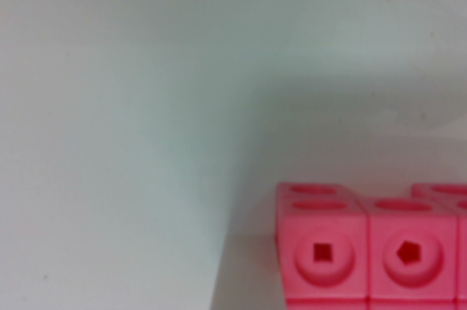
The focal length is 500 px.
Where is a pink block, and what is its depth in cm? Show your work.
Pixel: (411, 231)
Edges: (408, 200), (408, 299)
Size in the image = 299 - 200 = 99 px
Actual size: about 2.3 cm
Distance from the camera = focal length * actual size / size in the image = 500 * 2.3 / 99 = 11.6 cm
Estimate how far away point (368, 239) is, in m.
0.107
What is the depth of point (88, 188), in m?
0.147
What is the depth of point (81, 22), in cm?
14.4
